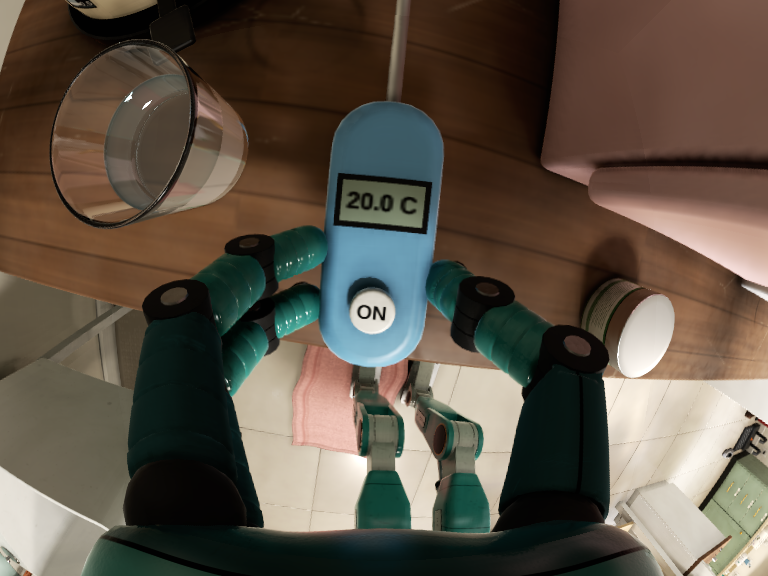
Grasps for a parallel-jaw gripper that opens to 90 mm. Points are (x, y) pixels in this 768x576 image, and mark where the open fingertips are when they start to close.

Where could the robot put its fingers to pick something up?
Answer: [[163, 222], [210, 75]]

